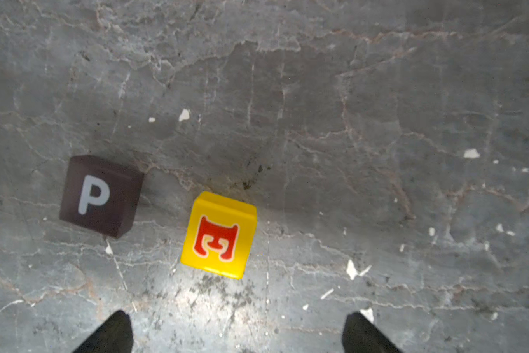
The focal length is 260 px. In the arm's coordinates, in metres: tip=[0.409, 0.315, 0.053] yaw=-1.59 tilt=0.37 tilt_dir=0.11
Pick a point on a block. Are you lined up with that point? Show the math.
Block: at (222, 224)
Spot straight below the gripper: (246, 269)
Error right in the picture ~ -0.011 m
Error up in the picture ~ 0.027 m
Picture right, in the arm's axes = (cos(yaw), sin(yaw)) = (cos(-1.59), sin(-1.59)) = (-0.019, -1.000)
Picture up, in the arm's axes = (-sin(yaw), cos(yaw)) = (1.000, -0.019)
Move = error right * picture right + error up * picture up = -0.011 * (-0.019, -1.000) + 0.027 * (1.000, -0.019) = (0.027, 0.010) m
Target = tip + move = (0.409, 0.315) + (0.027, 0.010) = (0.436, 0.325) m
Length of the move = sqrt(0.027**2 + 0.010**2) = 0.029 m
Lined up (within 0.02 m)? 0.029 >= 0.02, so no
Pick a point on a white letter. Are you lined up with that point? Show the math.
White letter: at (90, 180)
Spot straight below the gripper: (246, 269)
Error right in the picture ~ -0.072 m
Error up in the picture ~ 0.044 m
Picture right, in the arm's axes = (cos(yaw), sin(yaw)) = (cos(-1.59), sin(-1.59)) = (-0.019, -1.000)
Picture up, in the arm's axes = (-sin(yaw), cos(yaw)) = (1.000, -0.019)
Move = error right * picture right + error up * picture up = -0.072 * (-0.019, -1.000) + 0.044 * (1.000, -0.019) = (0.045, 0.071) m
Target = tip + move = (0.409, 0.315) + (0.045, 0.071) = (0.454, 0.386) m
Length of the move = sqrt(0.045**2 + 0.071**2) = 0.084 m
Lined up (within 0.02 m)? 0.084 >= 0.02, so no
